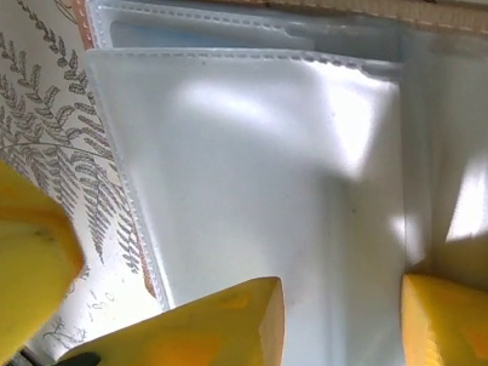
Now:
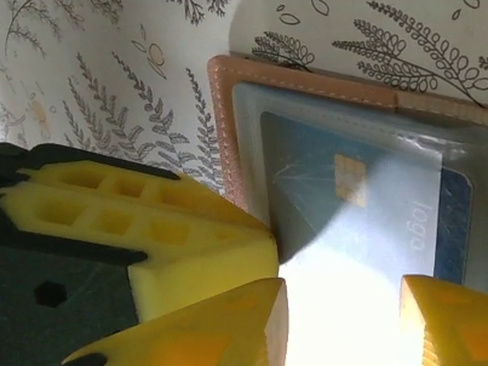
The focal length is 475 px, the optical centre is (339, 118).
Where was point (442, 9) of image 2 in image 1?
out of view
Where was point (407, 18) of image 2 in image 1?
out of view
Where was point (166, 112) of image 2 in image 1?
[82, 66]
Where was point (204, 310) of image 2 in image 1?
on the gripper
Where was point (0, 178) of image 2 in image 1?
out of view
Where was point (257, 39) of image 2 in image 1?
out of view
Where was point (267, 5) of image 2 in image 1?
out of view
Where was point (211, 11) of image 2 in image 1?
out of view
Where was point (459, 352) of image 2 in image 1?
on the gripper
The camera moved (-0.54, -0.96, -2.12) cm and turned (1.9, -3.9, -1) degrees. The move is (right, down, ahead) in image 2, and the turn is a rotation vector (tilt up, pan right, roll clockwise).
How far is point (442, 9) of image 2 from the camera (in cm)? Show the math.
Match in image 1: out of view, so can't triangulate
Estimated depth ≈ 8.8 cm
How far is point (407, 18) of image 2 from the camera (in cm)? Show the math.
Match in image 1: out of view, so can't triangulate
Estimated depth ≈ 9.3 cm
